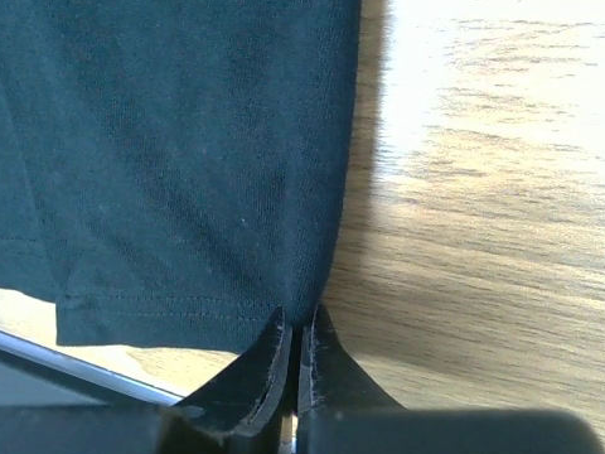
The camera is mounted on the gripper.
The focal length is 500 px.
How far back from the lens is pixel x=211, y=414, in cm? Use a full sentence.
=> From the viewpoint of this photo, pixel x=211, y=414 is 7.1cm away.
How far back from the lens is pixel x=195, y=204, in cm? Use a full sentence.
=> From the viewpoint of this photo, pixel x=195, y=204 is 14.3cm away.
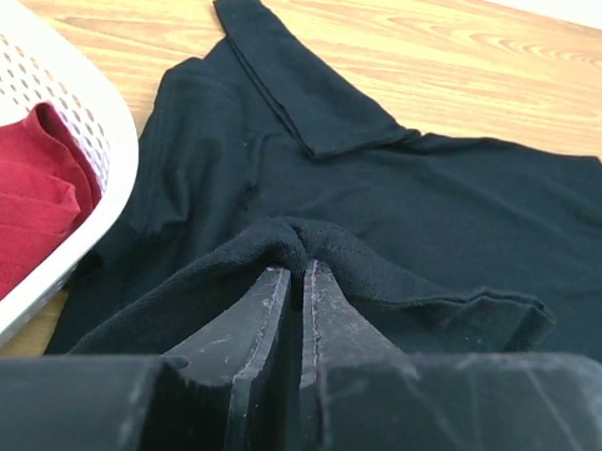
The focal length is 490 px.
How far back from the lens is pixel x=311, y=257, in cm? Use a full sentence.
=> From the viewpoint of this photo, pixel x=311, y=257 is 15.0cm away.
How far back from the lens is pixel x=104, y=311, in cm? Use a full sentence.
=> From the viewpoint of this photo, pixel x=104, y=311 is 29.3cm away.
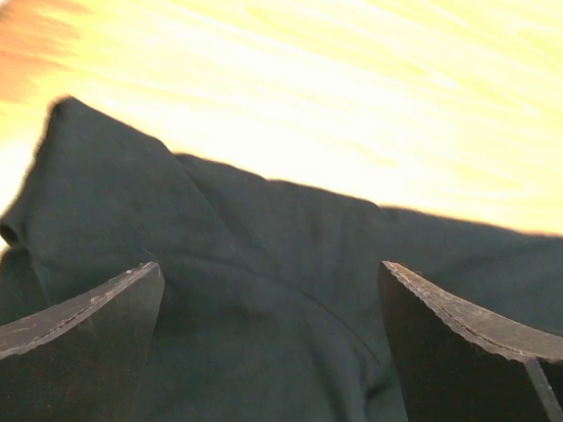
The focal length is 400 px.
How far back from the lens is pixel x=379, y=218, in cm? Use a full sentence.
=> From the viewpoint of this photo, pixel x=379, y=218 is 28.2cm away.
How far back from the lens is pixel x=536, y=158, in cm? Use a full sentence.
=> From the viewpoint of this photo, pixel x=536, y=158 is 36.4cm away.
